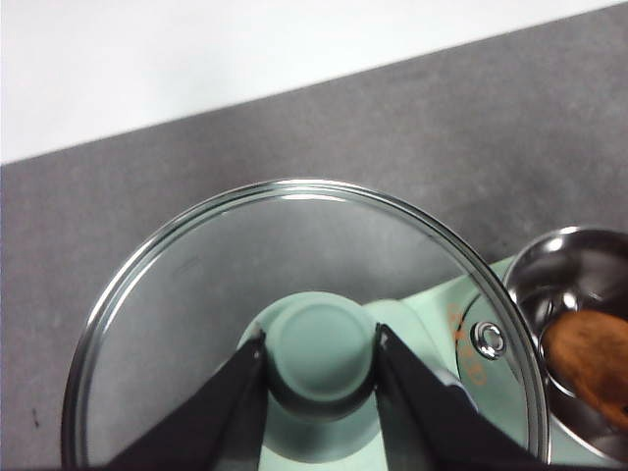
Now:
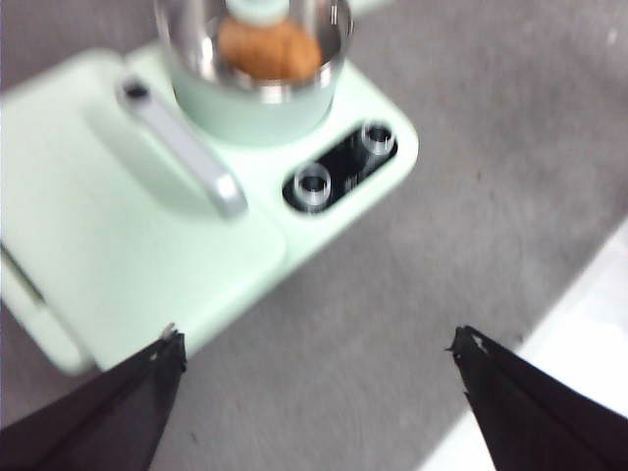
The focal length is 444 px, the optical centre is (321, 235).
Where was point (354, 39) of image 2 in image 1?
out of view
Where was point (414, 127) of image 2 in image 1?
out of view
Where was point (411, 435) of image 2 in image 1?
out of view
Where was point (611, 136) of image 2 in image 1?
out of view
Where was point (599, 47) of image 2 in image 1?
out of view
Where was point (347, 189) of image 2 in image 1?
out of view
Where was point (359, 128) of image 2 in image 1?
out of view
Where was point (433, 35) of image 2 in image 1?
out of view
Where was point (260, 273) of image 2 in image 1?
out of view
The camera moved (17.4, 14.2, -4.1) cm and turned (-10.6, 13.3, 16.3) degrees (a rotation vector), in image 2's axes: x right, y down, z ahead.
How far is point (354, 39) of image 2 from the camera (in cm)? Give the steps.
Match in image 1: out of view, so can't triangulate
Depth ≈ 55.1 cm
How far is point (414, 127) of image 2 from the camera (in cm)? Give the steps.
Match in image 1: out of view, so can't triangulate
Depth ≈ 52.0 cm
